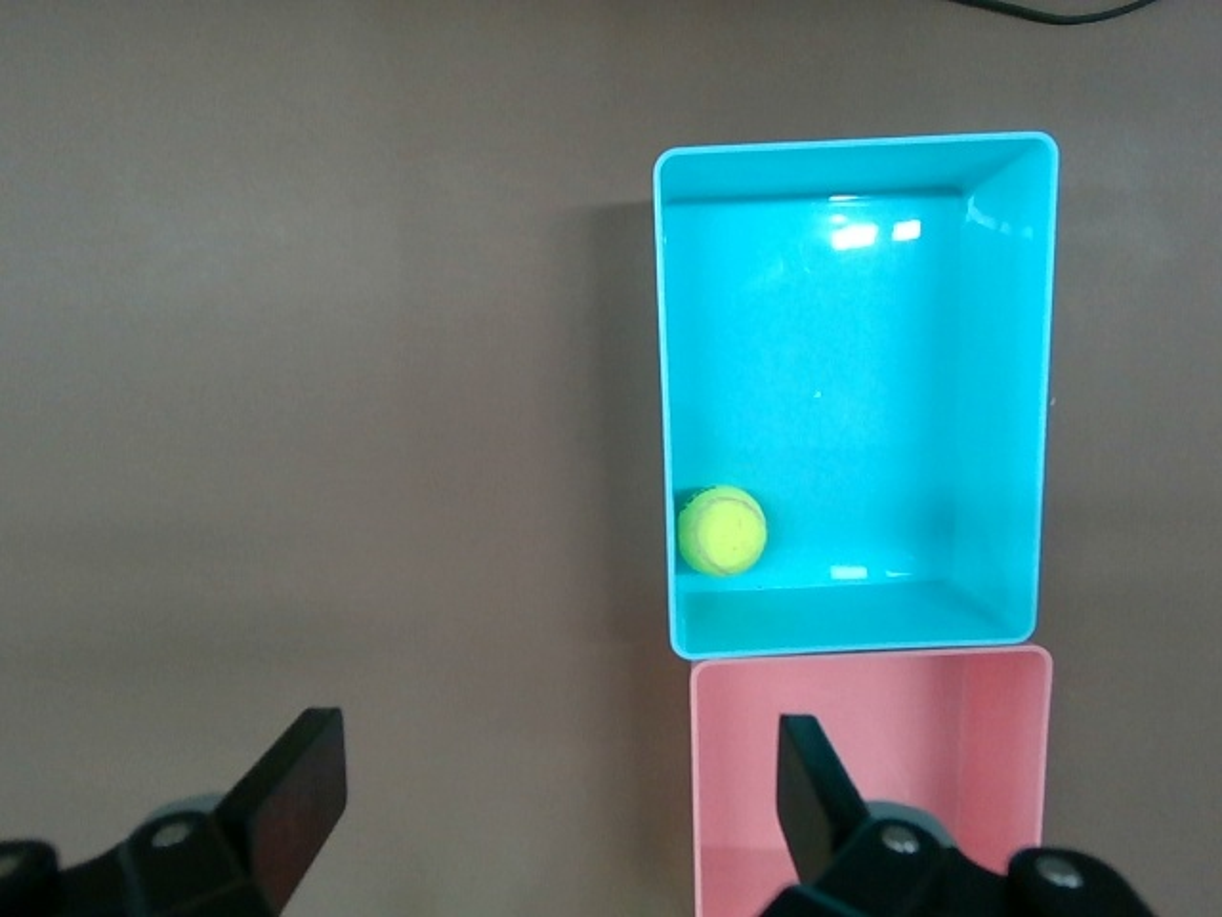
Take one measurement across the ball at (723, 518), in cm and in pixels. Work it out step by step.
True size ≈ 6.4 cm
Edge pixels: (723, 486), (723, 575)
Size in pixels = 575 − 486 = 89 px
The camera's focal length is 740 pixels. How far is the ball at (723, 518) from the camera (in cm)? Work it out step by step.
Depth = focal length × true size ÷ size in pixels = 740 × 6.4 ÷ 89 = 53.2 cm
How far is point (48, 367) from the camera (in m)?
0.56
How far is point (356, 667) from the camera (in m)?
0.60
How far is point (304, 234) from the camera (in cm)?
54.4
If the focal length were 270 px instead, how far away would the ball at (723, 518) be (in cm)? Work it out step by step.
Depth = focal length × true size ÷ size in pixels = 270 × 6.4 ÷ 89 = 19.4 cm
